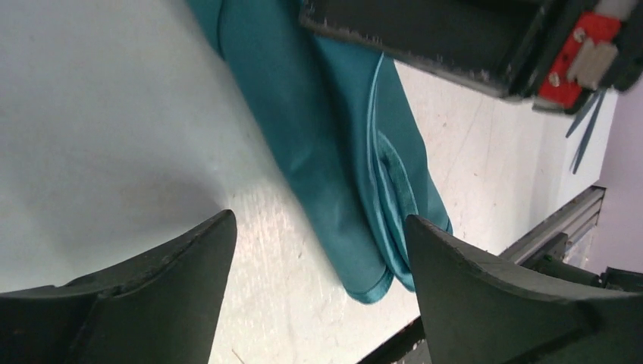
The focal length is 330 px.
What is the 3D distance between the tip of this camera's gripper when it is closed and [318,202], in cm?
1.7

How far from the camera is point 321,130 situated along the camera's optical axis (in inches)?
5.93

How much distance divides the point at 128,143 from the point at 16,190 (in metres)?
0.036

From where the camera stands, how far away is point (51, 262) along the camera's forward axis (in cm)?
11.5

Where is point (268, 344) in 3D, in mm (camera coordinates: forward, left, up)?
(187, 32, -93)

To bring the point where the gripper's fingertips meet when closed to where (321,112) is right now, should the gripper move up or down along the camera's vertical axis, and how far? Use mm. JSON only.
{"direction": "up", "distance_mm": 50}

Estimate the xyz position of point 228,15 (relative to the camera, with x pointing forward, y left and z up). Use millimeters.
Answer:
(126, 37, 65)

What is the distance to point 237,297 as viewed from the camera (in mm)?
167

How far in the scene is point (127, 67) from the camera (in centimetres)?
11.7

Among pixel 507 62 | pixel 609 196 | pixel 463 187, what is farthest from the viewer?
pixel 609 196

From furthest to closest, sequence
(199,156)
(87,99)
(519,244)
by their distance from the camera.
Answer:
(519,244) > (199,156) > (87,99)

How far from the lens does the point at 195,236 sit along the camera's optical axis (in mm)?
112

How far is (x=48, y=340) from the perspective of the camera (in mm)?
53

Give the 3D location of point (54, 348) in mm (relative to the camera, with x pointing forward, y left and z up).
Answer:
(54, 45, -28)

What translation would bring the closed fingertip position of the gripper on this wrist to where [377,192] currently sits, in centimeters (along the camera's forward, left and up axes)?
(1.3, -2.9, 1.3)

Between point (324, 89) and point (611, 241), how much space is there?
760 millimetres

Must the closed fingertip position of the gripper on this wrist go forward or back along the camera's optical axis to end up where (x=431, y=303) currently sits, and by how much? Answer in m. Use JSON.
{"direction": "back", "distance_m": 0.035}

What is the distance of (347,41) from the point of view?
120mm

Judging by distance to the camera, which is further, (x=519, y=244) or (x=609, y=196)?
(x=609, y=196)

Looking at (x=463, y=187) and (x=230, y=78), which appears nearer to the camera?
(x=230, y=78)

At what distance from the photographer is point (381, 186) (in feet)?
0.535

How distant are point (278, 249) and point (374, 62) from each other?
0.349ft

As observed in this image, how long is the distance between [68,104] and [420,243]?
0.444ft

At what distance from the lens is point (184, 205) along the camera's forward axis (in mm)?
140

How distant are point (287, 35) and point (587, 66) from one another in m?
0.100

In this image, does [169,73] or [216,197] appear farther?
[216,197]

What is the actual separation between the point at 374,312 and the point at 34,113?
0.748ft
